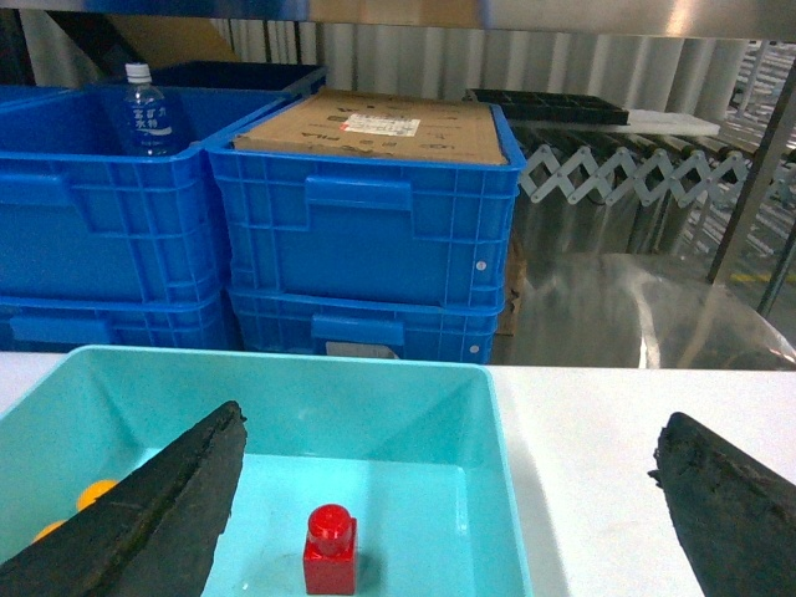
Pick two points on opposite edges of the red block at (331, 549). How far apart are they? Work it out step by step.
True span ≈ 3.0 cm
Opposite edges: (305, 549), (355, 549)
Span in pixels = 355 − 305 = 50 px
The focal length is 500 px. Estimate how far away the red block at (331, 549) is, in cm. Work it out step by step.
Distance from the camera = focal length × true span ÷ span in pixels = 500 × 3.0 ÷ 50 = 30.0 cm
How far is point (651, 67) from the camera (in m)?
1.831
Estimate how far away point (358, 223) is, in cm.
50.3
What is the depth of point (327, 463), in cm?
41.0
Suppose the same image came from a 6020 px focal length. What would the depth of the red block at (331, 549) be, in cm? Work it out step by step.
Distance from the camera = focal length × true span ÷ span in pixels = 6020 × 3.0 ÷ 50 = 361.2 cm
